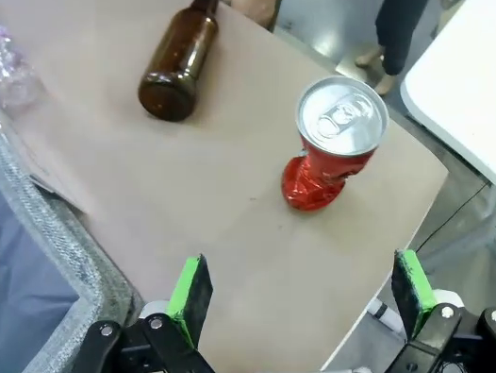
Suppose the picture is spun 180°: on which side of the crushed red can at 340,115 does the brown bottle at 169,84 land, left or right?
right
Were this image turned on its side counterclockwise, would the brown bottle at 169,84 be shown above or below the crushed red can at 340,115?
below
